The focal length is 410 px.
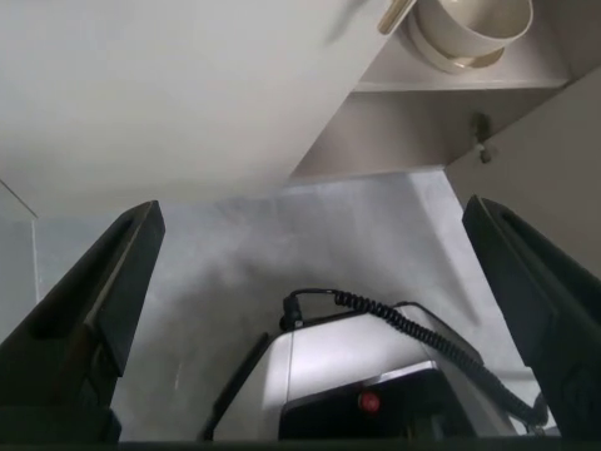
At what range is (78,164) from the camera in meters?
0.478

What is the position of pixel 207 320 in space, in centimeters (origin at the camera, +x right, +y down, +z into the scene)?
(-17.6, 17.8, 76.2)

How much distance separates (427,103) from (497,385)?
589 millimetres

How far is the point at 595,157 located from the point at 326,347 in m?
0.497

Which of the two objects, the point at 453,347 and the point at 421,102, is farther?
the point at 421,102

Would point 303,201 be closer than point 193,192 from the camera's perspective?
No

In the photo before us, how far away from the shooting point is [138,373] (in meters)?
0.700

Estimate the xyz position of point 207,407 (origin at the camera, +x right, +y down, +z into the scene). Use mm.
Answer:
(-168, 328, 724)

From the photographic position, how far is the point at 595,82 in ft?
1.986

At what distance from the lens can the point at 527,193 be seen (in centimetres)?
74.4

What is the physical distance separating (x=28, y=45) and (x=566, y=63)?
713 millimetres

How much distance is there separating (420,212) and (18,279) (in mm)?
818

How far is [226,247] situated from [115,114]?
1.442 feet

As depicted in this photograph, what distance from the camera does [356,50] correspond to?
395mm

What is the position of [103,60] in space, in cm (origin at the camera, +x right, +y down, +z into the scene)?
(-15.8, -13.2, 32.2)

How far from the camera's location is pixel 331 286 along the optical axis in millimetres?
863

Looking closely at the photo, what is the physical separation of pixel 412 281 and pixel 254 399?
1.698 feet

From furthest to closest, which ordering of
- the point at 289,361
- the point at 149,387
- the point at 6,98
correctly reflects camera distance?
the point at 149,387
the point at 289,361
the point at 6,98

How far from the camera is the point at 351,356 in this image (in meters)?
0.580

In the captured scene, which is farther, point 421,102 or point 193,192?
point 421,102

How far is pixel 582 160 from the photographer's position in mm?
648

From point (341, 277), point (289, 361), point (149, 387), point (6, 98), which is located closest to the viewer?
point (6, 98)

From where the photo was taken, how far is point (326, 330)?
1.873 ft
